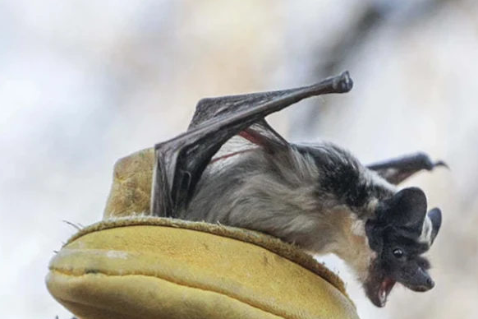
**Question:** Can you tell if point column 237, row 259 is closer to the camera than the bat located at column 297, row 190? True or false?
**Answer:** True.

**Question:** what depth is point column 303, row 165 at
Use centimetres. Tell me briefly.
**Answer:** Close to 22.4 centimetres.

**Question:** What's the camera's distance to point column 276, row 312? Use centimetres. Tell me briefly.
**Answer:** That's 17.6 centimetres.

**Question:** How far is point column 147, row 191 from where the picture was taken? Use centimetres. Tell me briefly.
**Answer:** Point column 147, row 191 sits about 21.2 centimetres away.

